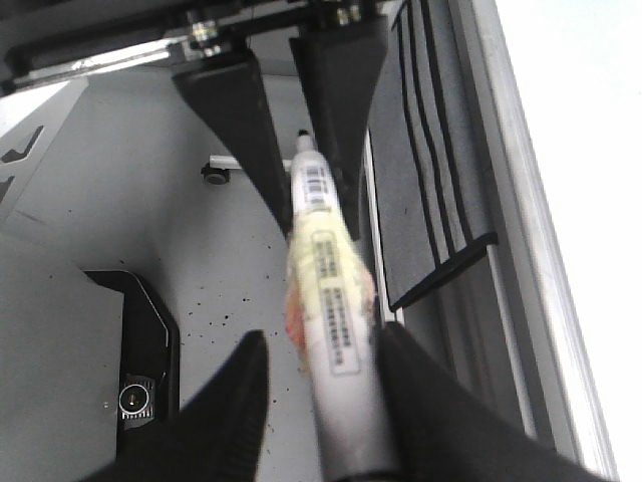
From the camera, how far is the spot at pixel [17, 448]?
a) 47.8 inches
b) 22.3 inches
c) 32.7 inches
b

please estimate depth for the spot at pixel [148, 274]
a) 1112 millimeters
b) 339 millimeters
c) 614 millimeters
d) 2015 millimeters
a

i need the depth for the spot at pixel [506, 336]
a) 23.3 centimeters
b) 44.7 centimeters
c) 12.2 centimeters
b

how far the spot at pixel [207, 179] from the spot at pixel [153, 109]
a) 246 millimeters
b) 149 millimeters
a

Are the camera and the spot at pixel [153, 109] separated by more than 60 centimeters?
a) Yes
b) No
a

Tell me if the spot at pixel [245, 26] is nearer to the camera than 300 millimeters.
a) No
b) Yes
b

